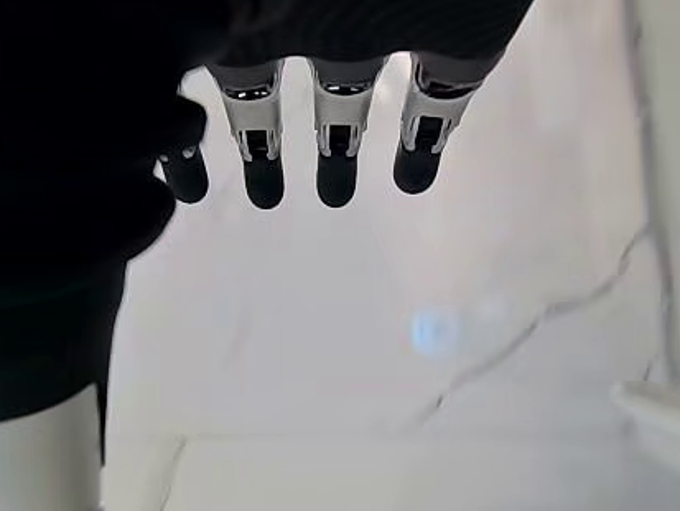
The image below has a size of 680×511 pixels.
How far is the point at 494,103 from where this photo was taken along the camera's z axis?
650mm

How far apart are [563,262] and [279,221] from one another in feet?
1.13

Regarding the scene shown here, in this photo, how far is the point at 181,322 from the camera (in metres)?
0.67

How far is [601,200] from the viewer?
628mm

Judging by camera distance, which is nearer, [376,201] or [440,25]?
[440,25]

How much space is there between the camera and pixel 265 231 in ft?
2.17

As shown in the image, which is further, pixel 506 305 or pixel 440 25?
pixel 506 305

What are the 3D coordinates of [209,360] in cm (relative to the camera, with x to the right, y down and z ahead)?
(-17.0, 13.8, 66.1)

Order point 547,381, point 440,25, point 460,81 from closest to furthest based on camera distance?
point 440,25, point 460,81, point 547,381

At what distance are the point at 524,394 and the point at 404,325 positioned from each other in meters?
0.16

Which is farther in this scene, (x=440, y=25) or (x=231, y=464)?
(x=231, y=464)

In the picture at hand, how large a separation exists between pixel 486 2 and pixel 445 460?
2.061 ft

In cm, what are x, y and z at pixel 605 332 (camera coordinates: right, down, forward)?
(30.2, 8.9, 62.5)

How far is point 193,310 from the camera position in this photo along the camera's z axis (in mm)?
668

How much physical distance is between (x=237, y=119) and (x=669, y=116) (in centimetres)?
60.5

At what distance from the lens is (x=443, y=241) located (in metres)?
0.65

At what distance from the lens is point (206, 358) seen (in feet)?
2.17

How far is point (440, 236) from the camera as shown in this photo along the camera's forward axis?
2.139 feet

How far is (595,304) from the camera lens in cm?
62.8

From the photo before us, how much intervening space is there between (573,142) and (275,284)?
0.39 metres

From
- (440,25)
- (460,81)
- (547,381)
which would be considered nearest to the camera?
(440,25)

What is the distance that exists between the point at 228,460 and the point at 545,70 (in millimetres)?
612

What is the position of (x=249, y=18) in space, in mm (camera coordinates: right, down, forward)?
(-11, -29, 64)
